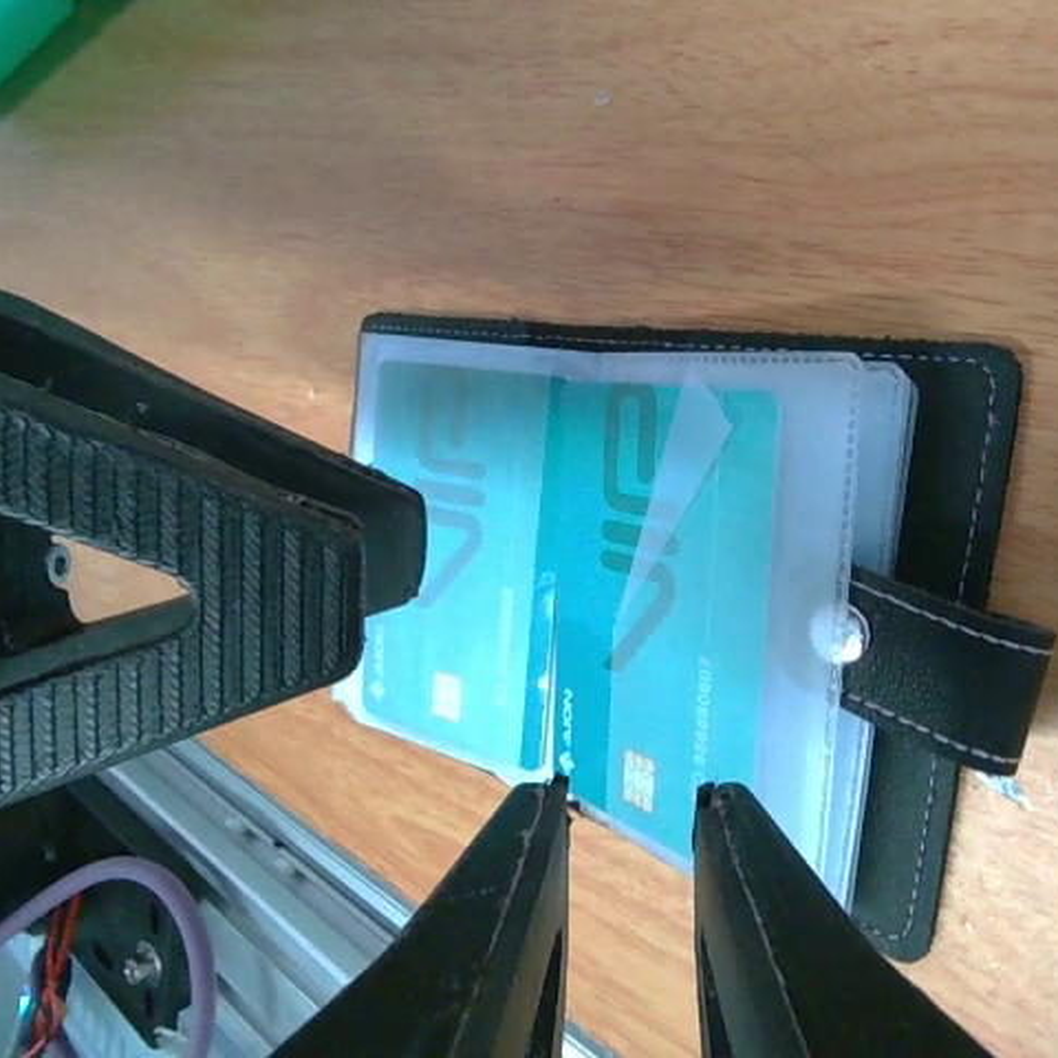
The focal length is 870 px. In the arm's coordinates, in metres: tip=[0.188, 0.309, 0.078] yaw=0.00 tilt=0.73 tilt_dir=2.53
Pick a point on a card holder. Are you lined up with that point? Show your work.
Card holder: pixel (946, 677)
Spot straight below the gripper: (821, 723)
Offset right in the image ≈ 0.019 m
Offset up in the image ≈ 0.009 m
Image right, in the arm's axes = (cos(yaw), sin(yaw)) = (cos(0.00), sin(0.00)) = (1.000, 0.000)
Image up, in the arm's axes = (-sin(yaw), cos(yaw)) = (0.000, 1.000)
Move = offset right × image right + offset up × image up = 0.019 × (1.000, 0.000) + 0.009 × (0.000, 1.000) = (0.019, 0.009) m
Target = tip + move = (0.188, 0.309) + (0.019, 0.009) = (0.207, 0.318) m
Distance to move = √(0.019² + 0.009²) = 0.021 m
Lined up (within 0.02 m)? 0.021 ≥ 0.02, so no
